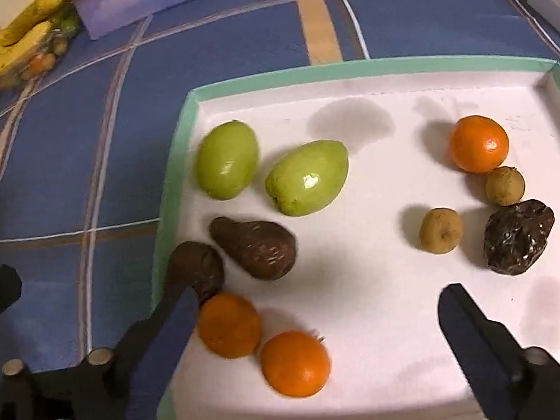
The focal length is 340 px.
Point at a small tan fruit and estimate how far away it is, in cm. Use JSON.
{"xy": [442, 224], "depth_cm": 16.8}
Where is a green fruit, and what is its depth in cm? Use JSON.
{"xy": [309, 177], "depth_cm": 18.4}
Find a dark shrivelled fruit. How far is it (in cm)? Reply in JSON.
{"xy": [515, 234], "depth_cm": 15.1}
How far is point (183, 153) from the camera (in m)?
0.22
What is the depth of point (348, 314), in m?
0.18
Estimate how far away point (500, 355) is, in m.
0.07
